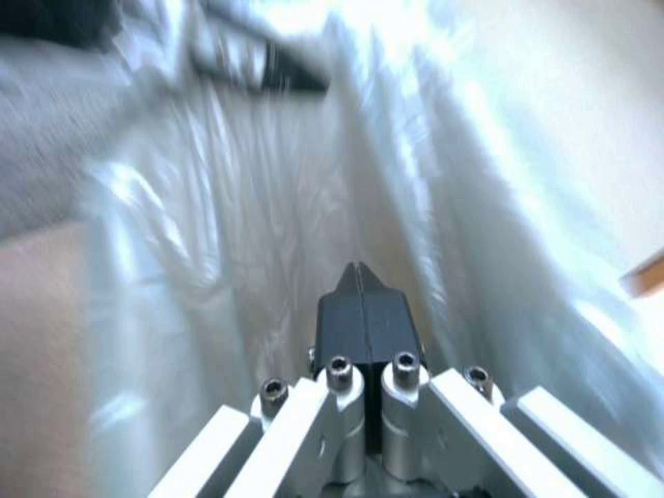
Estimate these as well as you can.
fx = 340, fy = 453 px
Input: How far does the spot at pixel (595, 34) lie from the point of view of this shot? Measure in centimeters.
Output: The camera sees the spot at pixel (595, 34) at a depth of 23.3 centimeters.
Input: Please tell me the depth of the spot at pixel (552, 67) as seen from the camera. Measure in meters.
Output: The depth of the spot at pixel (552, 67) is 0.263 meters.
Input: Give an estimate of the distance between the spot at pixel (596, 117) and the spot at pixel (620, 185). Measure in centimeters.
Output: The spot at pixel (596, 117) and the spot at pixel (620, 185) sit about 4.0 centimeters from each other.
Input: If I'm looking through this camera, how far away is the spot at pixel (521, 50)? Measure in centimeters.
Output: From the lens, the spot at pixel (521, 50) is about 28.2 centimeters away.
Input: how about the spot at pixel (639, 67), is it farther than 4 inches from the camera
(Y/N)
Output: Y
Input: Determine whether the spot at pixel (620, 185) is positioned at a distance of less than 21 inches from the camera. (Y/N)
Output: Y
